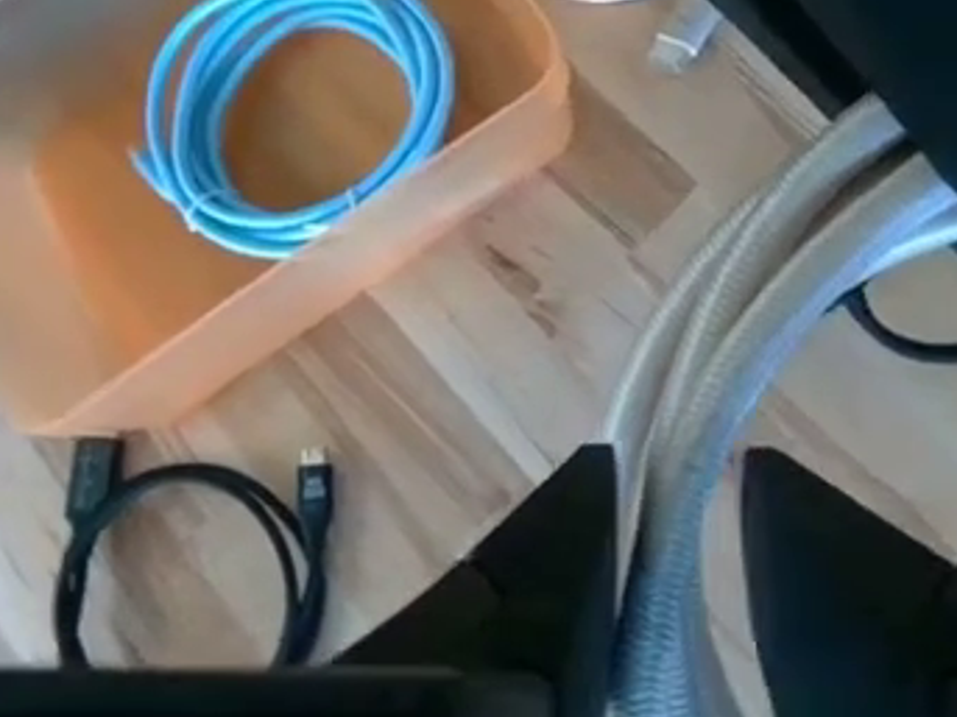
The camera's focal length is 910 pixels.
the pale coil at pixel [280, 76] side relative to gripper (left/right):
Left
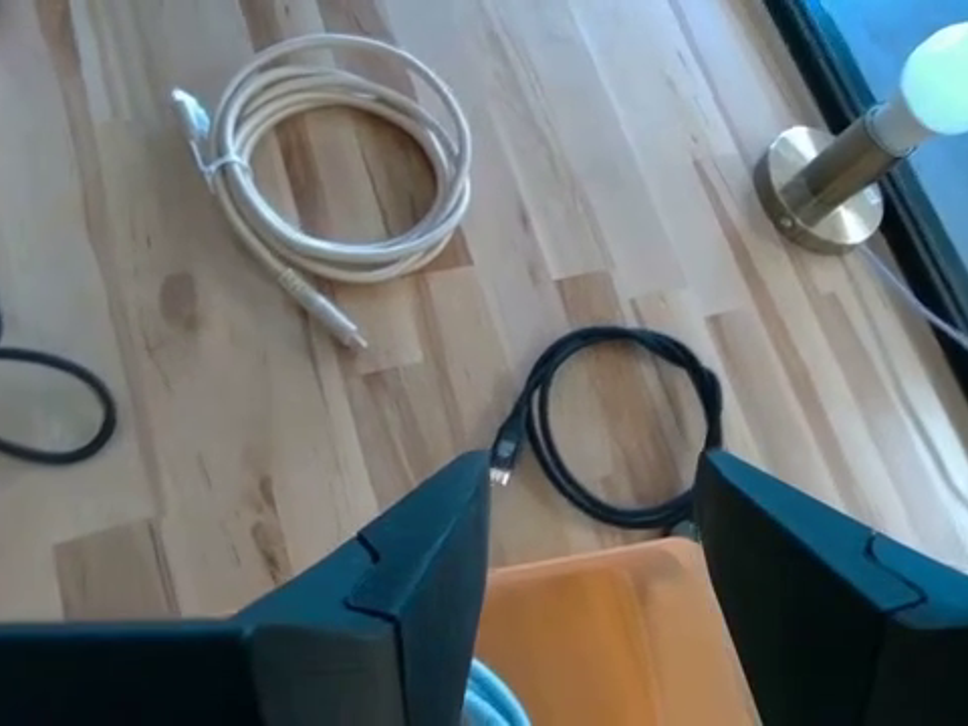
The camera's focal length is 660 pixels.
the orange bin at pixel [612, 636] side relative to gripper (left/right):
Right
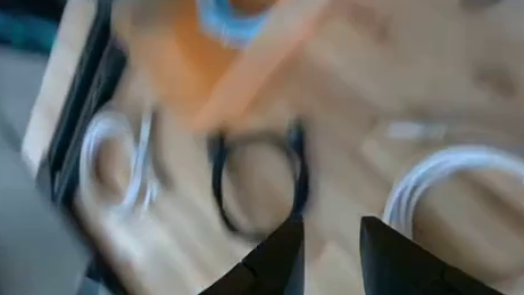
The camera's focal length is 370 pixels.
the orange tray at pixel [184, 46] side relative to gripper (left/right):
Left
